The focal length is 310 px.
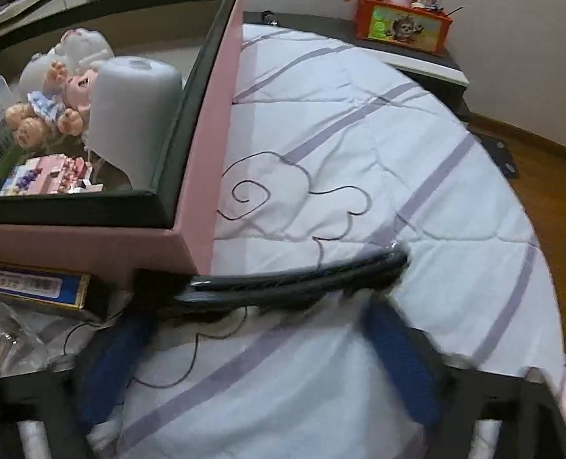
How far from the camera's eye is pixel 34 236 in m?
0.08

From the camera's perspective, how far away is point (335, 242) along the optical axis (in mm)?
128

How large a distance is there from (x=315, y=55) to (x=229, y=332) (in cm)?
20.5

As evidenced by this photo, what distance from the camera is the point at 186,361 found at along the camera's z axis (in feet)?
0.33

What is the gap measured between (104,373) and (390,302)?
0.10 metres

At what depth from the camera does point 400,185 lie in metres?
0.15

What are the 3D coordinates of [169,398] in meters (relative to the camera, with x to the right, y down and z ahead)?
(-0.038, 0.059, 0.093)

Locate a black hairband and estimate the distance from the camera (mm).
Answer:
(294, 280), 105 mm

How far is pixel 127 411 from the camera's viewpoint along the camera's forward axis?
3.47 inches

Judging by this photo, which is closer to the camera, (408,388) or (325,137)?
(408,388)

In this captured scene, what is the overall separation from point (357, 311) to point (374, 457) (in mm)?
55

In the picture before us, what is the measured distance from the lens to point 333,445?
3.39 inches

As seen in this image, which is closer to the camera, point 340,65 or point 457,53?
point 340,65

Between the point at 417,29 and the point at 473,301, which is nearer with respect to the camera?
the point at 473,301

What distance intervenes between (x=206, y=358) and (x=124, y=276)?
0.04 meters

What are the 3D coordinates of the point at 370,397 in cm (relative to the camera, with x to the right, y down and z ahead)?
(3.1, 5.8, 9.5)

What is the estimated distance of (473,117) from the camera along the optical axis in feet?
4.22

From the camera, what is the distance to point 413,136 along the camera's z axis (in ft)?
0.55
